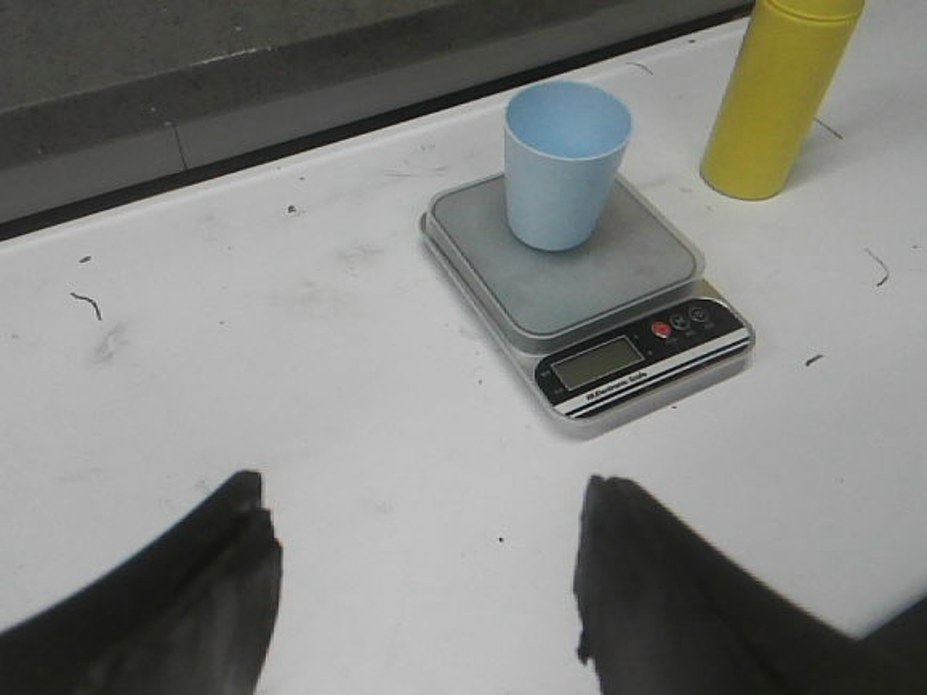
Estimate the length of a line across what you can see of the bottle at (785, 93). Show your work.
Actual size ≈ 6.1 cm
Opposite edges: (733, 70), (817, 107)
Apparent size = √((817 - 733)² + (107 - 70)²) = 92 px
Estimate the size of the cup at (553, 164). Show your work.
Actual size ≈ 10.0 cm
Opposite edges: (527, 243), (581, 84)
Apparent size = √((581 - 527)² + (243 - 84)²) = 168 px
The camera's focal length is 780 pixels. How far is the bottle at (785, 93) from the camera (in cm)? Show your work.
Distance from the camera = focal length × actual size / apparent size = 780 × 6.1 / 92 = 51.7 cm
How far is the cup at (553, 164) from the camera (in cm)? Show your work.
Distance from the camera = focal length × actual size / apparent size = 780 × 10.0 / 168 = 46.4 cm
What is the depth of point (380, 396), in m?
0.476
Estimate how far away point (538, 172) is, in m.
0.445
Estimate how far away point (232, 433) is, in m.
0.458
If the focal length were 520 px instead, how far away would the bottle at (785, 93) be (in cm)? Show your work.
Distance from the camera = focal length × actual size / apparent size = 520 × 6.1 / 92 = 34.5 cm
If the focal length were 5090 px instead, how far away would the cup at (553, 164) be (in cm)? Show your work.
Distance from the camera = focal length × actual size / apparent size = 5090 × 10.0 / 168 = 303.0 cm
